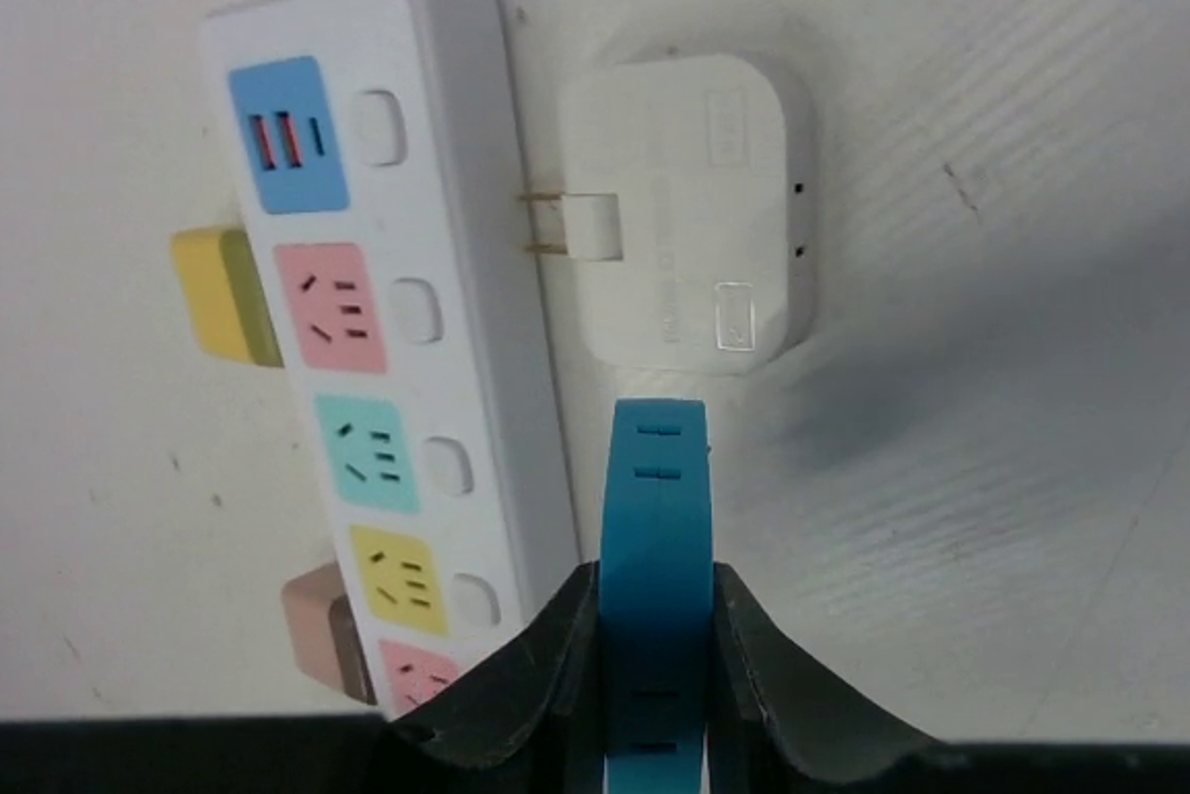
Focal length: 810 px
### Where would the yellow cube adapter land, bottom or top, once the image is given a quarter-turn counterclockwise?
bottom

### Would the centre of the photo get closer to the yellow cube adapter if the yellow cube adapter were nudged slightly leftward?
no

